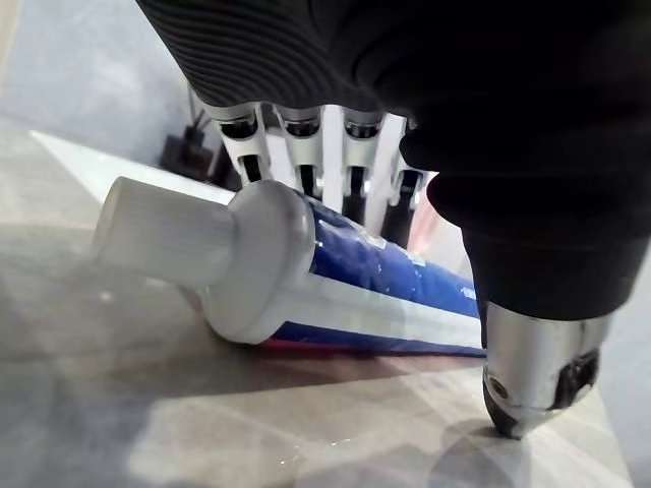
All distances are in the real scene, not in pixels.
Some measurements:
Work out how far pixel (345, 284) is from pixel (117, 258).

6.1 centimeters

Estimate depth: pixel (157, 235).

7.9 centimeters

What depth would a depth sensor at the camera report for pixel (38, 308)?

7.8 centimeters

